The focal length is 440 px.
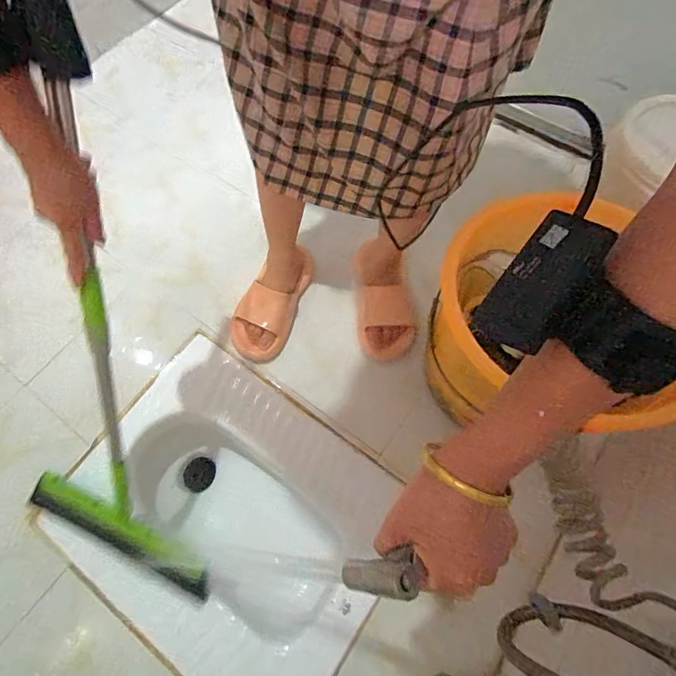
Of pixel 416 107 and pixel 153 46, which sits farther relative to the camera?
pixel 153 46

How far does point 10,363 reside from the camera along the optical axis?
2.587 feet

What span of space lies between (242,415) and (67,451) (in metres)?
0.309

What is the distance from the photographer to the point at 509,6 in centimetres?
41.6

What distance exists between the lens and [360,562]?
0.307 meters

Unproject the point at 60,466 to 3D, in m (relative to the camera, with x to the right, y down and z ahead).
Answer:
(-0.477, 0.220, 0.704)

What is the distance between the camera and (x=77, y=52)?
31.4 centimetres

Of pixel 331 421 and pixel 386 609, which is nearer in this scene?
pixel 386 609

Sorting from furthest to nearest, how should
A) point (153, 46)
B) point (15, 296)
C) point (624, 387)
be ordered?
point (153, 46)
point (15, 296)
point (624, 387)

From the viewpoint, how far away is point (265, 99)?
21.57 inches

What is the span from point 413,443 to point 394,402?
0.081m

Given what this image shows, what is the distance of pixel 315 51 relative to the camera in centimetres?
49.4

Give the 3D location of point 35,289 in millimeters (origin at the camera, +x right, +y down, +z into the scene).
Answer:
(-636, -103, 852)

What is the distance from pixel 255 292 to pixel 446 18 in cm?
50.4

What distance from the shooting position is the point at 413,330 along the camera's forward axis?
832 mm

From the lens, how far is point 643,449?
652 millimetres

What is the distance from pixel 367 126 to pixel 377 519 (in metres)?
0.592

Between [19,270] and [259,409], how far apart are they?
0.605 m

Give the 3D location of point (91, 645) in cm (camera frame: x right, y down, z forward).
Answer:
(-37.2, 46.3, 62.7)

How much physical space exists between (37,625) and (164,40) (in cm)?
129.2

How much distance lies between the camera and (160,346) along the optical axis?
811 mm

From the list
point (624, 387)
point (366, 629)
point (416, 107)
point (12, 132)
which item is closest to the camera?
point (624, 387)

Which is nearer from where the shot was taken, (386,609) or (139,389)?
(386,609)
